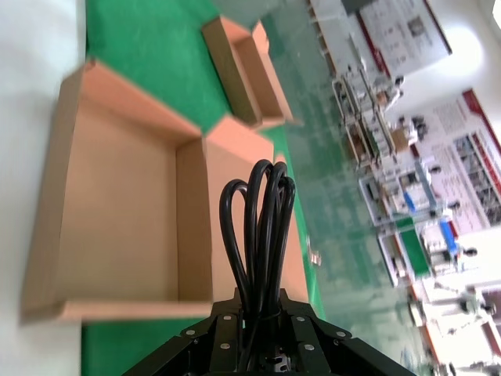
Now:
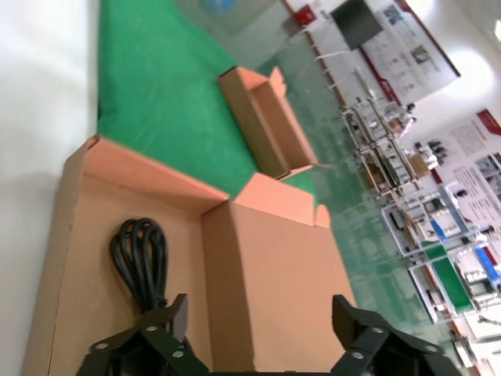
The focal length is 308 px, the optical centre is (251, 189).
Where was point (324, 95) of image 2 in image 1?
[315, 61]
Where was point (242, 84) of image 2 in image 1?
[224, 36]
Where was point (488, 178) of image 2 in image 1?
[462, 157]
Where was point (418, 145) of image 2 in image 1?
[402, 119]
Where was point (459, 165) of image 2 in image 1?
[437, 142]
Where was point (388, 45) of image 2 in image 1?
[386, 13]
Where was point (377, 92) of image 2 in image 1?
[369, 63]
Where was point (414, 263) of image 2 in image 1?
[384, 232]
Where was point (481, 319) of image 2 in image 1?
[436, 285]
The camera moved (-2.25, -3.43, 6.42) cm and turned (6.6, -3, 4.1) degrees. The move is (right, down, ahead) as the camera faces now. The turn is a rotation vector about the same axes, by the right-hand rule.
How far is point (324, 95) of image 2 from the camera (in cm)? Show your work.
Match in image 1: (315, 61)
Lens distortion: small
Without the rotation = (315, 61) rotated by (-6.6, 3, -4.1) degrees = (321, 95)
Shift in x = 321 - 324 = -3 px, too small to triangulate
Depth ≈ 536.4 cm
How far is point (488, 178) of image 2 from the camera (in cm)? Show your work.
Match in image 1: (462, 157)
Lens distortion: small
Without the rotation = (462, 157) rotated by (-6.6, 3, -4.1) degrees = (483, 176)
Shift in x = 483 - 488 = -5 px, too small to triangulate
Depth ≈ 468.2 cm
